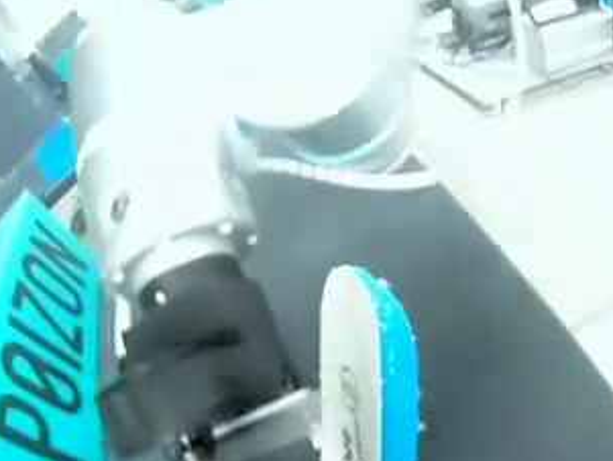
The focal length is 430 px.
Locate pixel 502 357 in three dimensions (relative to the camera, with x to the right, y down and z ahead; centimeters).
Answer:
(12.0, 7.6, 23.7)

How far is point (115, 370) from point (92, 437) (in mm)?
72

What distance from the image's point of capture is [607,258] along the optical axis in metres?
0.979

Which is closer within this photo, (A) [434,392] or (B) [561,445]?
(B) [561,445]

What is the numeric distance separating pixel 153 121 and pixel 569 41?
1.818 m

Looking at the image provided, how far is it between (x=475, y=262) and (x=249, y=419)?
0.641 ft

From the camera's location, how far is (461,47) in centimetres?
189.7

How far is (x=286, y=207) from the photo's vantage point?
1.398ft

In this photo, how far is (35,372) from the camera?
338 millimetres

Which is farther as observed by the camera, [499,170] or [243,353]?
[499,170]

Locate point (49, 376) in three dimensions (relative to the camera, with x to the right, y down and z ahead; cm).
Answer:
(-25.9, 12.3, 35.2)

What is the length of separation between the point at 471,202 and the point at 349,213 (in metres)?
1.056

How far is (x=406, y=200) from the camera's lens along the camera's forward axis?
0.365m

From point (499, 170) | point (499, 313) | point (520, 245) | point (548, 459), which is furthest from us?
point (499, 170)

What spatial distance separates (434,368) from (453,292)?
58mm

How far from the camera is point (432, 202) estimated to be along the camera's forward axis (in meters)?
0.351

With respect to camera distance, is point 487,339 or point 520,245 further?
point 520,245

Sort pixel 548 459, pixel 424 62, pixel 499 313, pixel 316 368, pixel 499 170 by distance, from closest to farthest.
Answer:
pixel 548 459, pixel 499 313, pixel 316 368, pixel 499 170, pixel 424 62

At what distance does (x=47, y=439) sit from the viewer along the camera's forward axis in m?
0.297

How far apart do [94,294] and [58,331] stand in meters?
0.119

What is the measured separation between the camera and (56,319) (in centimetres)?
41.8

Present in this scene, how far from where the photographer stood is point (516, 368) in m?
0.228

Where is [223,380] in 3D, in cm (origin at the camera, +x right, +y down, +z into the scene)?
(-3.8, 6.4, 17.9)
